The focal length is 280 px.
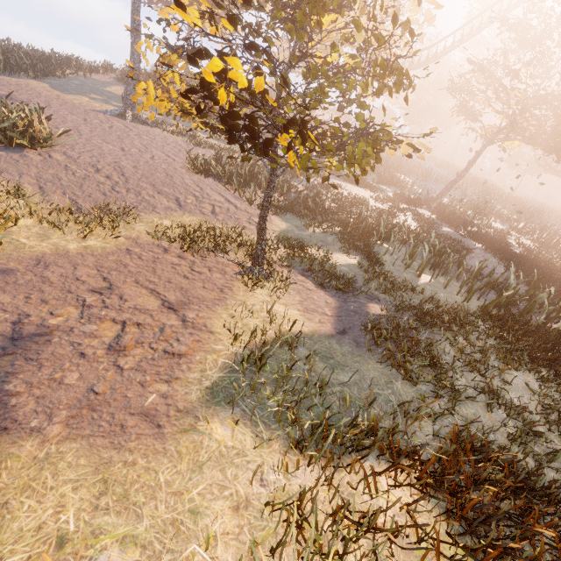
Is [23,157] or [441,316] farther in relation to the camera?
[23,157]

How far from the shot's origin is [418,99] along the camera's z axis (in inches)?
1858

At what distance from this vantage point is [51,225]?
6633 millimetres

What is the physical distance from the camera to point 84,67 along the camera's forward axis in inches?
949

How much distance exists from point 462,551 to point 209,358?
3.53 meters

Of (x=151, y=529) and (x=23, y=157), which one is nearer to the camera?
(x=151, y=529)

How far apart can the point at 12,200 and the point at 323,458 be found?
896cm

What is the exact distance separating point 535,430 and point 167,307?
7042 mm

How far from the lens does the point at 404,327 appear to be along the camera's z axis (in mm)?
6379

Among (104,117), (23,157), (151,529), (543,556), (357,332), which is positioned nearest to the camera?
(151,529)

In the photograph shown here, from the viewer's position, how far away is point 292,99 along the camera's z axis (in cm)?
376

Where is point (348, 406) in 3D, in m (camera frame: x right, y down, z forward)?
(0.91, 1.68, 3.75)

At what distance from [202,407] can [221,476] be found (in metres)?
0.83

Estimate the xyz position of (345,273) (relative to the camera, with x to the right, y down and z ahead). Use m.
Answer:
(2.05, -0.23, 8.82)

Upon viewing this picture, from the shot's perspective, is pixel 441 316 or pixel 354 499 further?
pixel 441 316

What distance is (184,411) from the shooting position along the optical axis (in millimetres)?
3250

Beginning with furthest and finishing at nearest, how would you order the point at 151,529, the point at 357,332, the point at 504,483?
the point at 357,332, the point at 504,483, the point at 151,529

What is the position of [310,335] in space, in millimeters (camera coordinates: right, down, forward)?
(583, 1057, 5410)

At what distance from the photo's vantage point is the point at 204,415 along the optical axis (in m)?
3.05

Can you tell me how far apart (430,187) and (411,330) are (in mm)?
28428

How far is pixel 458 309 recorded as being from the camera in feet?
28.1

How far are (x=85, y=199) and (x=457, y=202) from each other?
2916 cm

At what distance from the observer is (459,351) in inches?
245
